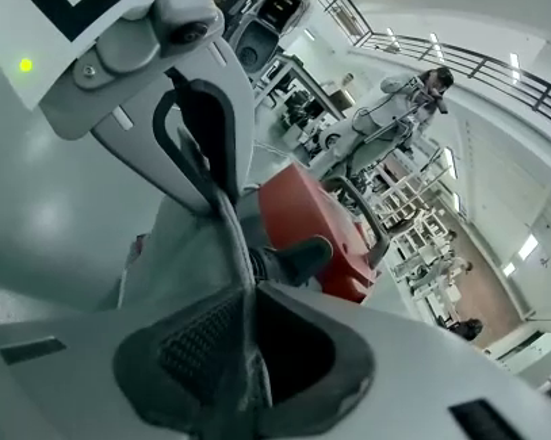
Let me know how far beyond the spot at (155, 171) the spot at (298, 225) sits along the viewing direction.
13.3 centimetres.

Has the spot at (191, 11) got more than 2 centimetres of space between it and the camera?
Yes.

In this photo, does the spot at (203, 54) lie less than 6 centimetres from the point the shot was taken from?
No.

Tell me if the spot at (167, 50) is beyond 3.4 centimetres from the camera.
Yes.

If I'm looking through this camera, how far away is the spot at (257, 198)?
28.8 centimetres.

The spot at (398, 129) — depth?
128.3 centimetres.

